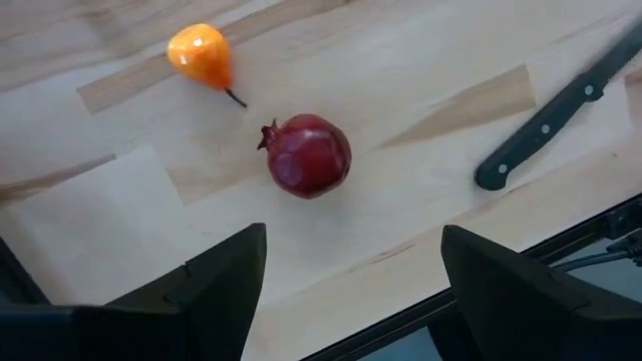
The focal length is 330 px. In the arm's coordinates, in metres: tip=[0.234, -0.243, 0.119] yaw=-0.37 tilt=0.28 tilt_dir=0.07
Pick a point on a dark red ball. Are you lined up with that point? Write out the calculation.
Dark red ball: at (307, 155)
Where the gripper would land: (310, 190)
Offset right in the picture ~ -0.002 m
Offset up in the picture ~ 0.019 m
Picture right, in the arm's axes = (cos(yaw), sin(yaw)) = (cos(-0.37), sin(-0.37)) = (0.932, -0.362)
Picture up, in the arm's axes = (-sin(yaw), cos(yaw)) = (0.362, 0.932)
Move = offset right * picture right + offset up * picture up = -0.002 * (0.932, -0.362) + 0.019 * (0.362, 0.932) = (0.005, 0.018) m
Goal = tip + move = (0.234, -0.243) + (0.005, 0.018) = (0.239, -0.225) m
Distance to move = sqrt(0.005**2 + 0.018**2) = 0.019 m
Lined up (within 0.02 m)? 0.019 < 0.02, so yes
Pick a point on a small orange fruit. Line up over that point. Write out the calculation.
Small orange fruit: at (201, 55)
Where the gripper would land: (310, 190)
Offset right in the picture ~ -0.053 m
Offset up in the picture ~ 0.070 m
Picture right, in the arm's axes = (cos(yaw), sin(yaw)) = (cos(-0.37), sin(-0.37)) = (0.932, -0.362)
Picture up, in the arm's axes = (-sin(yaw), cos(yaw)) = (0.362, 0.932)
Move = offset right * picture right + offset up * picture up = -0.053 * (0.932, -0.362) + 0.070 * (0.362, 0.932) = (-0.024, 0.084) m
Goal = tip + move = (0.234, -0.243) + (-0.024, 0.084) = (0.210, -0.159) m
Distance to move = sqrt((-0.024)**2 + 0.084**2) = 0.087 m
Lined up before moving (within 0.02 m)? 0.087 >= 0.02, so no
